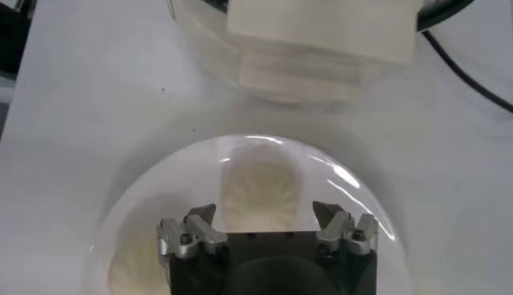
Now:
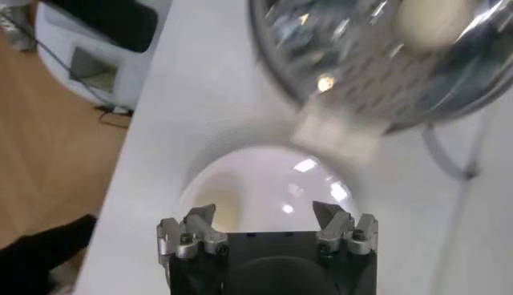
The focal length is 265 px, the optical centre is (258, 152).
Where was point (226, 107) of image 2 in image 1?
[150, 92]
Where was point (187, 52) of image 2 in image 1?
[78, 28]
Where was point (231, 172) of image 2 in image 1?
[173, 185]
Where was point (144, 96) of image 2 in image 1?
[18, 102]
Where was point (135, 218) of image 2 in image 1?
out of view
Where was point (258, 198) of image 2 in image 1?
[227, 217]
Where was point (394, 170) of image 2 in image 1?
[420, 126]
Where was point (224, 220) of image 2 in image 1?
hidden
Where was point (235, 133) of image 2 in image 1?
[170, 126]
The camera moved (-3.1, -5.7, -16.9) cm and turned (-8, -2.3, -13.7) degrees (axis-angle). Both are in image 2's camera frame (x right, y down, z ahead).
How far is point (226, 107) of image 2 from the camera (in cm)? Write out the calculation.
In image 1: (150, 92)
Lens distortion: small
Without the rotation = (150, 92) rotated by (8, 2.3, 13.7) degrees = (179, 29)
Shift in y = 29 - 107 = -78 px
Pixels from centre = 29 - 152 = -123 px
Depth = (focal length * move down - pixels from centre * move ahead) / shift = (265 * (-5.7) - (-123) * (-16.9)) / (-78) = (-1510.5 - 2078.7) / (-78) = -3589.2 / (-78) = 46.0 cm
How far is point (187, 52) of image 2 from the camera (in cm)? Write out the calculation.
In image 1: (78, 28)
Lens distortion: small
Without the rotation = (78, 28) rotated by (8, 2.3, 13.7) degrees = (118, -58)
Shift in y = -58 - 52 = -110 px
Pixels from centre = -58 - 152 = -210 px
Depth = (focal length * move down - pixels from centre * move ahead) / shift = (265 * (-5.7) - (-210) * (-16.9)) / (-110) = (-1510.5 - 3549) / (-110) = -5059.5 / (-110) = 46.0 cm
